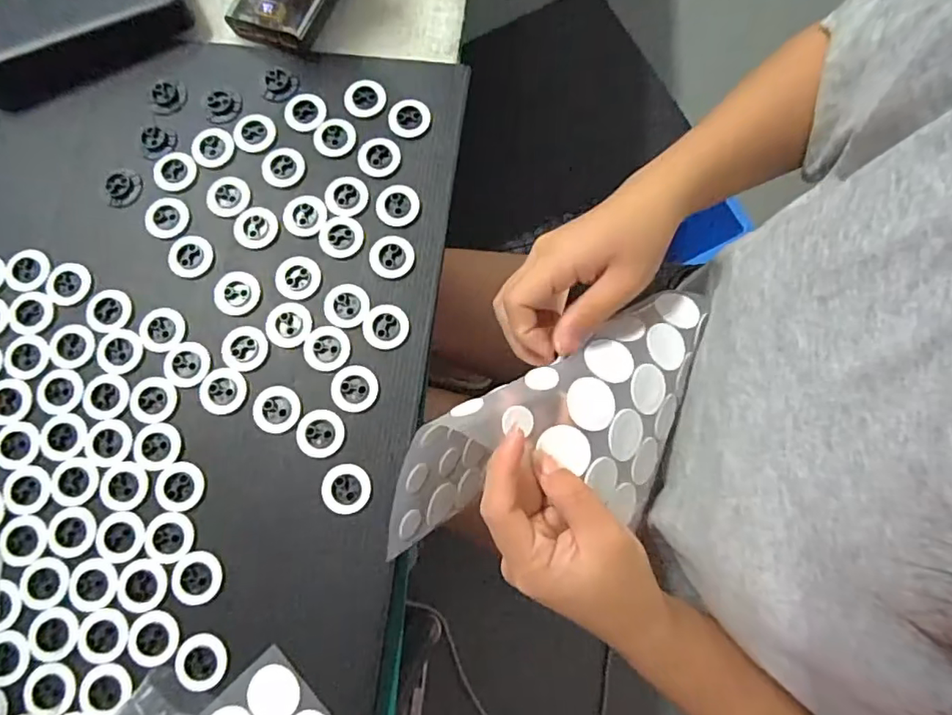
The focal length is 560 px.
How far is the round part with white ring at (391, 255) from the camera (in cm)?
36.1
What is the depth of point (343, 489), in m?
0.329
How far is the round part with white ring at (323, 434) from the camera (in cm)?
33.7
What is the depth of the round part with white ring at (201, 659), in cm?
30.9
